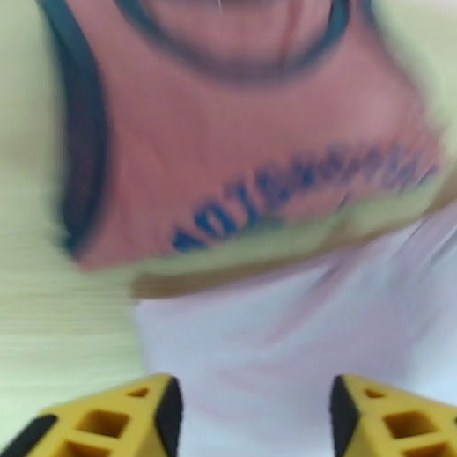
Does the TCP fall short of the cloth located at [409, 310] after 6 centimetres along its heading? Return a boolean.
True

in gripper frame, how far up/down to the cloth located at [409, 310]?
11.4 centimetres down

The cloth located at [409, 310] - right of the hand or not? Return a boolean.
True

